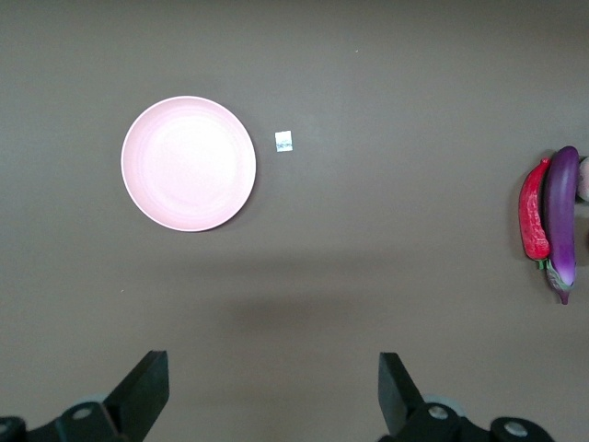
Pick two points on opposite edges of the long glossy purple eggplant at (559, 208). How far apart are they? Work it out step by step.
Real size: about 22.6 cm
Edge pixels: (557, 293), (562, 148)
Apparent size = sqrt((562 - 557)^2 + (293 - 148)^2) = 145 px
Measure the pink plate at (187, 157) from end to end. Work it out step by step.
Real size: about 19.7 cm
Edge pixels: (121, 163), (255, 163)
Apparent size = 255 - 121 = 134 px
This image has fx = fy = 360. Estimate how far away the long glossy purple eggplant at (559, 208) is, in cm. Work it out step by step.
Distance = focal length * real size / apparent size = 360 * 22.6 / 145 = 56.1 cm
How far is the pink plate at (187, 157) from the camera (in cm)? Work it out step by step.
Distance = focal length * real size / apparent size = 360 * 19.7 / 134 = 52.9 cm
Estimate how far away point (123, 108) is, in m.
0.537
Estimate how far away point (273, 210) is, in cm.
56.0
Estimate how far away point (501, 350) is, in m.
0.594
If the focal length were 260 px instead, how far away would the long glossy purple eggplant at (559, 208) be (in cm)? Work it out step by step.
Distance = focal length * real size / apparent size = 260 * 22.6 / 145 = 40.5 cm
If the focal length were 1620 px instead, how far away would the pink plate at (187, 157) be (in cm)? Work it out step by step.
Distance = focal length * real size / apparent size = 1620 * 19.7 / 134 = 238.2 cm
